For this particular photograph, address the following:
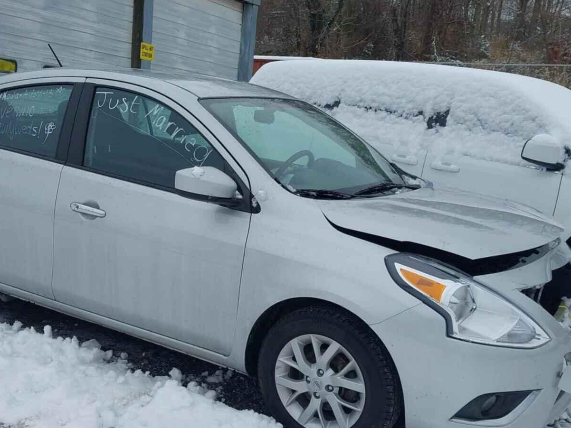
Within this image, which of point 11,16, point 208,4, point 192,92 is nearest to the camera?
point 192,92

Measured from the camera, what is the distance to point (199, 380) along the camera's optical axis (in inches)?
155

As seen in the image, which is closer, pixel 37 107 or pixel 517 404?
pixel 517 404

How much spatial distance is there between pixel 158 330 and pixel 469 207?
1.73m

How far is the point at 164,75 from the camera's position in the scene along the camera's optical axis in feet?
13.8

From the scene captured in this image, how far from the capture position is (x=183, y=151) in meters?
3.69

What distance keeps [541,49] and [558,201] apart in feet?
59.4

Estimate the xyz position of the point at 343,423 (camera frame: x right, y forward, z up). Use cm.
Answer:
(25, 313, -92)

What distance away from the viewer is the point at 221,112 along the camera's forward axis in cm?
378

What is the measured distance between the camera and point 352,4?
86.4 ft

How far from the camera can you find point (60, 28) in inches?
412

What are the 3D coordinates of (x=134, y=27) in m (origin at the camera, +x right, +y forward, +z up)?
(-2.49, 11.99, 3.08)

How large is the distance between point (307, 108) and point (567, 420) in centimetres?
230

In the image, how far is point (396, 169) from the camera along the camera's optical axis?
4.52 meters

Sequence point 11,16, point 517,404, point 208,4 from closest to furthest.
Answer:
point 517,404 < point 11,16 < point 208,4

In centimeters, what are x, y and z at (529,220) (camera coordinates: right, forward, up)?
(124, 379, -4)

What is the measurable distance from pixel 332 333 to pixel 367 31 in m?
24.5

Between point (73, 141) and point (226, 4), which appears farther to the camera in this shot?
point (226, 4)

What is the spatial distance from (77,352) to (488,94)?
416 cm

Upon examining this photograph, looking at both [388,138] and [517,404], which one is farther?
[388,138]

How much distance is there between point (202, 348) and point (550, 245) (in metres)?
1.77

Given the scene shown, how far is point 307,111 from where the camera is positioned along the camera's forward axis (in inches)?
176

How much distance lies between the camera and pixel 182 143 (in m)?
3.70
